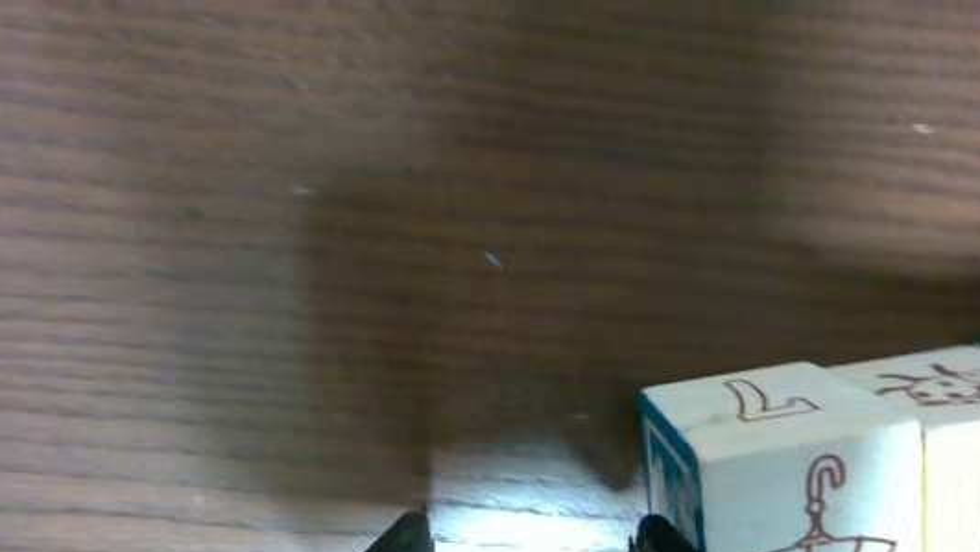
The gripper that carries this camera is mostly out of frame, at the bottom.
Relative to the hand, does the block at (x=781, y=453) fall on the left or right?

right

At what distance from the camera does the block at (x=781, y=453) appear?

about 0.076 meters

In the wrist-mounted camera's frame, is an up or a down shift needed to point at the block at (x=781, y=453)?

up

